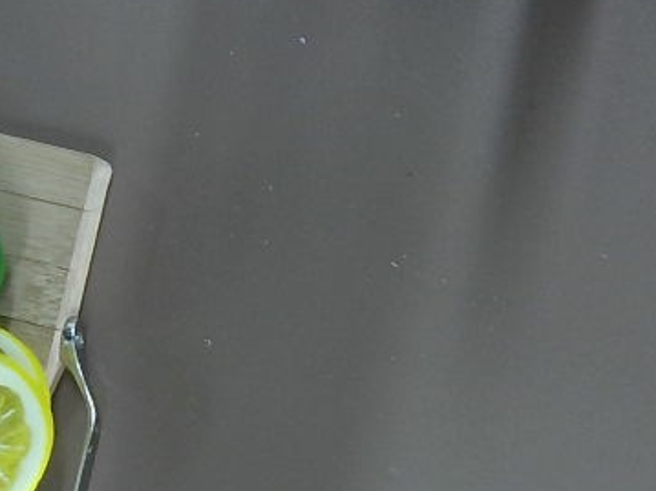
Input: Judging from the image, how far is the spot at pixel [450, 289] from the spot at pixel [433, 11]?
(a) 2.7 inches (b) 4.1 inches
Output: b
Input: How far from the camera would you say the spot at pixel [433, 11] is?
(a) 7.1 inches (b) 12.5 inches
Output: b
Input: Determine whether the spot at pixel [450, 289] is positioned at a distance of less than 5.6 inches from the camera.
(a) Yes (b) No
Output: b
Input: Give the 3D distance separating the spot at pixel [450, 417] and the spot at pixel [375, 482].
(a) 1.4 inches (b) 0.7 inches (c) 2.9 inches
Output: a
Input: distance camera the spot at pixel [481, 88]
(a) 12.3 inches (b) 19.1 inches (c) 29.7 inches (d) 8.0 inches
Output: a
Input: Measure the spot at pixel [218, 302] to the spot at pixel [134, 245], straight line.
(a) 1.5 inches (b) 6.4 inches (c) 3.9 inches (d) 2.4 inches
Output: a
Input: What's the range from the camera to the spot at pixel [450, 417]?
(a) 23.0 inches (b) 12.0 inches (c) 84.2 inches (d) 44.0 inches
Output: b
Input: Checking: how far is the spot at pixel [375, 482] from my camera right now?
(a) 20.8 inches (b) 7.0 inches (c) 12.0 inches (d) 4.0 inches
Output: c
